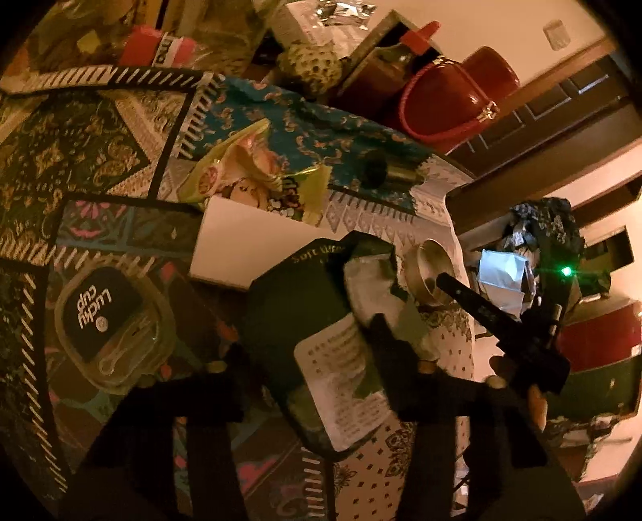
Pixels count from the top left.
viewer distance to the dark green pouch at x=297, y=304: 96 mm
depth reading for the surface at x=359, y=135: 235 mm
